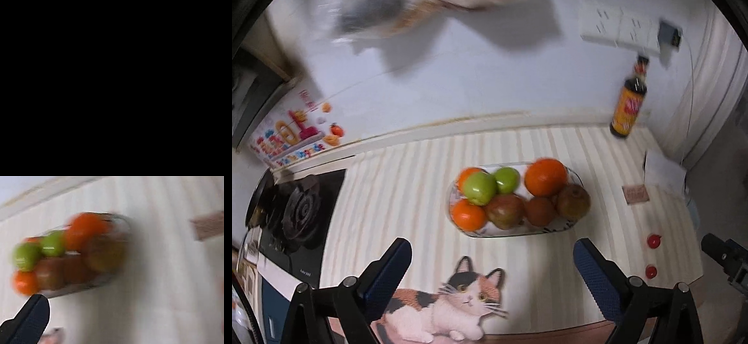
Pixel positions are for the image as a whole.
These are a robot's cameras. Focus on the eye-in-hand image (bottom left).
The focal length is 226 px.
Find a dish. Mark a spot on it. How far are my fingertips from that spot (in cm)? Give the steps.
Where the fingertips would meet: at (140, 295), depth ≈ 12.9 cm
Dish: at (102, 282), depth ≈ 38.6 cm
Forward = object depth − fingertip depth = 38.6 − 12.9 = 25.7 cm
Right of the fingertips ≈ -6.3 cm
Down from the fingertips ≈ 5.1 cm
Distance = √(forward² + right² + down²) = √(25.7² + (-6.3)² + 5.1²) = 26.9 cm
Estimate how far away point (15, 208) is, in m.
0.579
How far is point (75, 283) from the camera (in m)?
0.377
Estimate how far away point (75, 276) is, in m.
0.371
